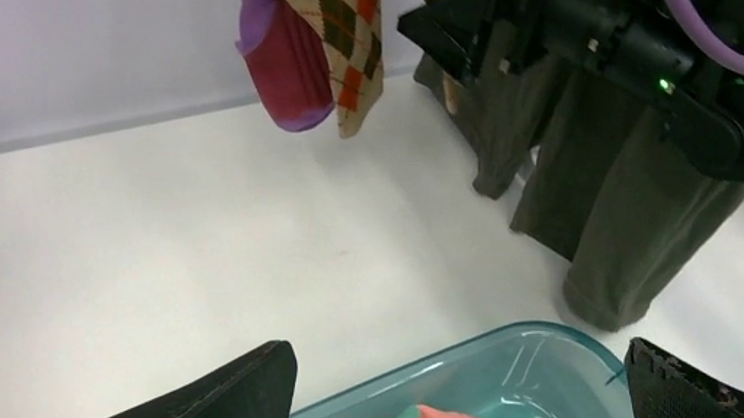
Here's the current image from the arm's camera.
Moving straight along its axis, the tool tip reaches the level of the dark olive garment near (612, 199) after 0.279 metres.
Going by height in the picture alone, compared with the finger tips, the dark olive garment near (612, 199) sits higher.
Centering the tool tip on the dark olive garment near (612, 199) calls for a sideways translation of 0.132 metres to the right.
